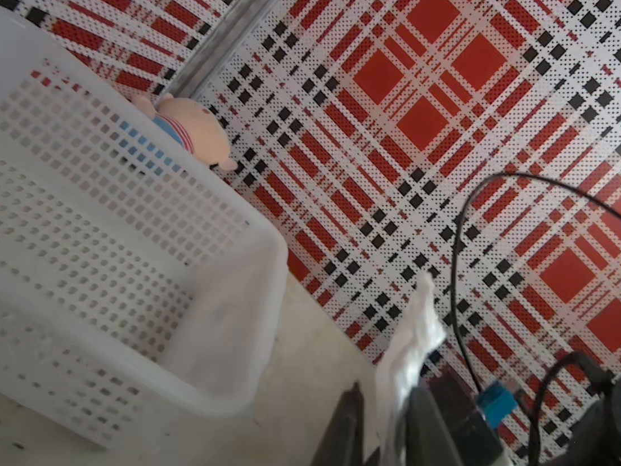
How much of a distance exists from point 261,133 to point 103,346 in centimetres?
56.5

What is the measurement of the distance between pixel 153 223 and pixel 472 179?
0.497m

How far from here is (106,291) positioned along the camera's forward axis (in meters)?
0.399

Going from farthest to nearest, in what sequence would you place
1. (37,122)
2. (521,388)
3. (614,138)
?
(521,388), (614,138), (37,122)

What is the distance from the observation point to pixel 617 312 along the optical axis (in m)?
0.587

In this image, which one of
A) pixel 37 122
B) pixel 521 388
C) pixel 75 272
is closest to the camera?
pixel 75 272

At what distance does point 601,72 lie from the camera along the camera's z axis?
541 millimetres

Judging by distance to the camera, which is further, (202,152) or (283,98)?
(283,98)

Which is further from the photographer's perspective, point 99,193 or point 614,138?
point 614,138

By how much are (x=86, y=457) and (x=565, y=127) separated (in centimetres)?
71.0

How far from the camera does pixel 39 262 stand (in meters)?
0.374

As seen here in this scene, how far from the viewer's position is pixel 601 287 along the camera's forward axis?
1.934 ft

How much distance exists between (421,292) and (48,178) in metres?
0.445

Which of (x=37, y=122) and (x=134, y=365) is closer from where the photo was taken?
(x=134, y=365)

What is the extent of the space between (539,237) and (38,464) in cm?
66.5

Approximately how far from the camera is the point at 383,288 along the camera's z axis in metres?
0.715

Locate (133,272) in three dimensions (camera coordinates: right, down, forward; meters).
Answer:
(-0.174, 0.035, 0.436)

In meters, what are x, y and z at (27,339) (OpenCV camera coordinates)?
(-0.152, 0.053, 0.250)

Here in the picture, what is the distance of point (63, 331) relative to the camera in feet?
0.762

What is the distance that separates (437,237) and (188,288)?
0.420m

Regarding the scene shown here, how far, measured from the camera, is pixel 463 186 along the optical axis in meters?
0.641

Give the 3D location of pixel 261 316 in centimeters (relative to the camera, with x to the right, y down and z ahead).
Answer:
(-3.8, 6.6, 35.0)

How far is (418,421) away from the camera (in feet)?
0.266
